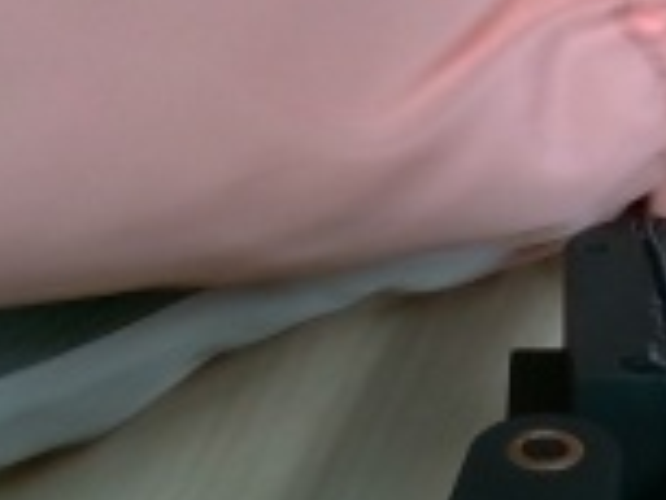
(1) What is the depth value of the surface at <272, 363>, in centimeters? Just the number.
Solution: 12.2
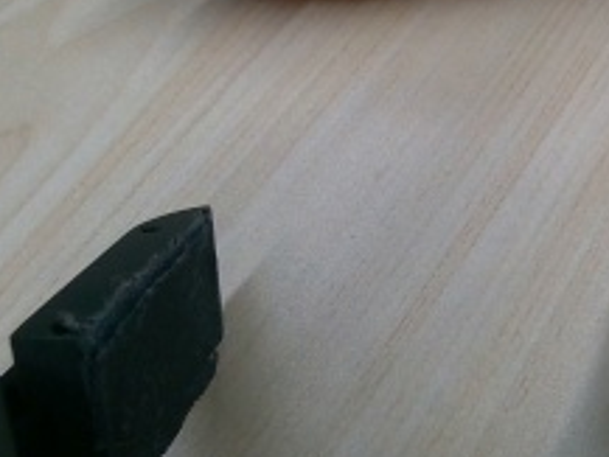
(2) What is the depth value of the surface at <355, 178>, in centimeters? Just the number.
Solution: 11.5
